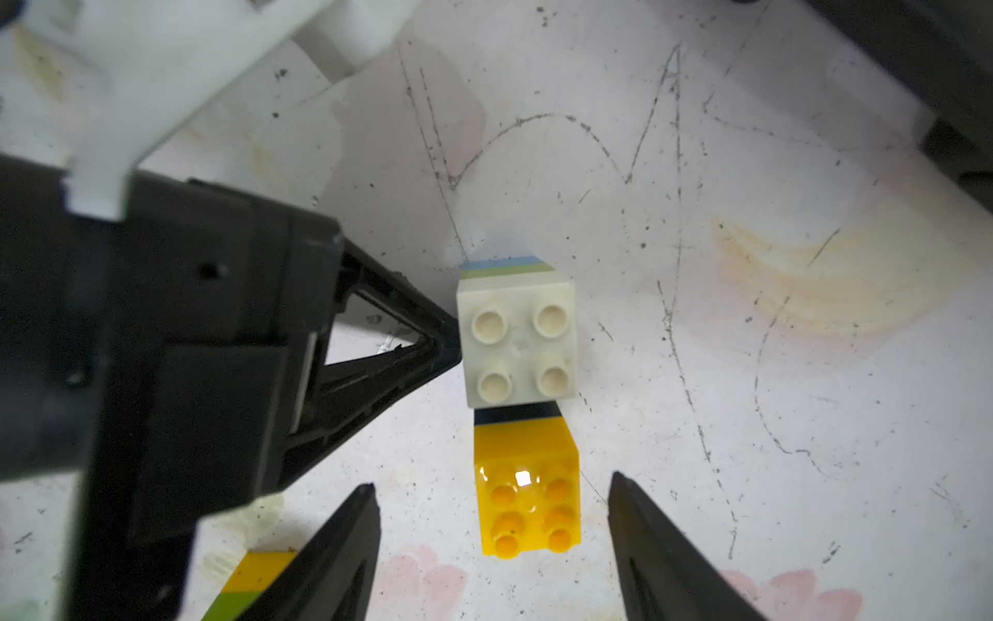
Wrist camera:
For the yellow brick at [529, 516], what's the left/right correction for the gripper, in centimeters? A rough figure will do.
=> About 1 centimeter right, I think.
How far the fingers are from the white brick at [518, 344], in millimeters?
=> 42 millimeters away.
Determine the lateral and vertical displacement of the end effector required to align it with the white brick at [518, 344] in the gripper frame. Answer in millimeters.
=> You'd move 7 millimeters to the right and 37 millimeters up.
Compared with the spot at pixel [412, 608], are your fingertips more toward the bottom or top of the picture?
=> The fingertips are closer to the top edge than the spot at pixel [412, 608].
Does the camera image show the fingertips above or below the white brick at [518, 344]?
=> In the camera image, the fingertips are below the white brick at [518, 344].
